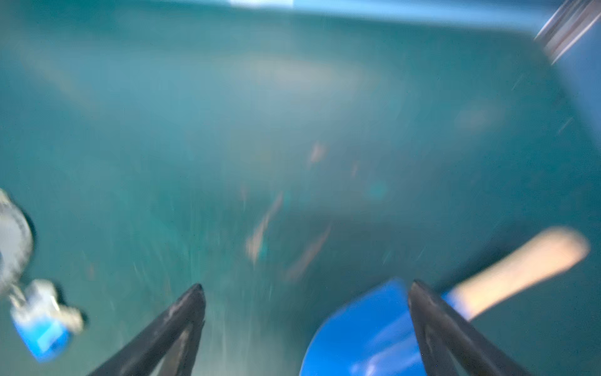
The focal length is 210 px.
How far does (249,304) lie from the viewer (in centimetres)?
15.2

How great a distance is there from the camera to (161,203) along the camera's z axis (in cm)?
19.1

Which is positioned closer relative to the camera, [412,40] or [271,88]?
[271,88]

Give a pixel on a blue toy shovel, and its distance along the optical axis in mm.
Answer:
(364, 331), 136 mm

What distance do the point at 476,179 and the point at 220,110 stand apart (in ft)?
0.881

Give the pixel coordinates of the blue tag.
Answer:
[42,322]

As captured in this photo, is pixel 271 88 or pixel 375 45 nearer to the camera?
pixel 271 88

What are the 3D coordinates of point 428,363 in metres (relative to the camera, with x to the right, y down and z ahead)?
(0.046, 0.066, 0.077)

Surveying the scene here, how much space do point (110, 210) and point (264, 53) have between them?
243mm

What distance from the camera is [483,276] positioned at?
0.146 meters

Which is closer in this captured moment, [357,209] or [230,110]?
[357,209]

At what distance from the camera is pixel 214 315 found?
14.9 centimetres

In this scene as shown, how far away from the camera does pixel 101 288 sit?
16.0 centimetres

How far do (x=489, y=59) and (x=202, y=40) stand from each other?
1.283 ft

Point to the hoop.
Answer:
(13, 247)

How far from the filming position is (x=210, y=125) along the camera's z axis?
0.765 feet

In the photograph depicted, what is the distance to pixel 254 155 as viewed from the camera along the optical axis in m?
0.212

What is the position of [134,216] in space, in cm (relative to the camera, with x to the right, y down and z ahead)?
(-14.9, 3.7, 18.6)

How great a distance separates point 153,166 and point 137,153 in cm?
2.7

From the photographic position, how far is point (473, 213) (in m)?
0.176
